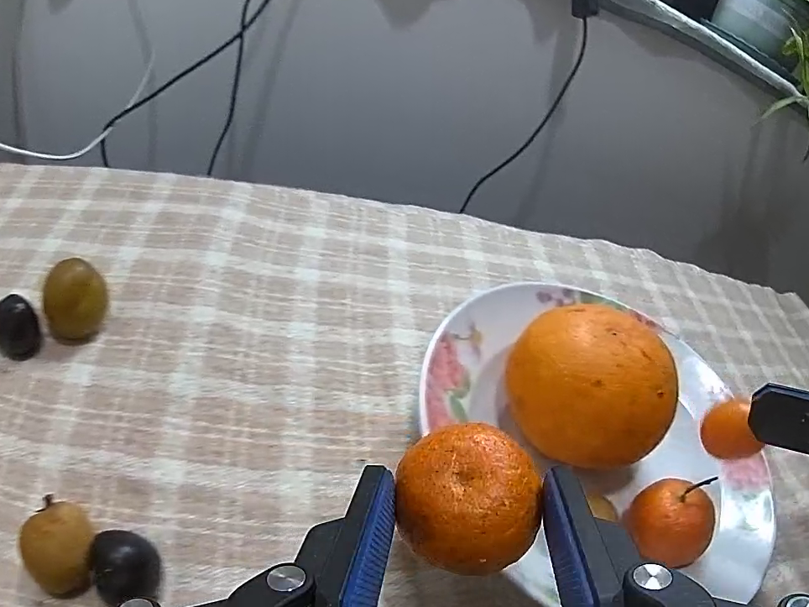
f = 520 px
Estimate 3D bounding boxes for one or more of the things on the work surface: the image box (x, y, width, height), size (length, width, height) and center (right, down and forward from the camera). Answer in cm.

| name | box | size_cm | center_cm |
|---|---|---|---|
| brown green fruit | [43, 258, 66, 84] | [2.8, 2.4, 2.7] | [-14.6, -0.2, 19.5] |

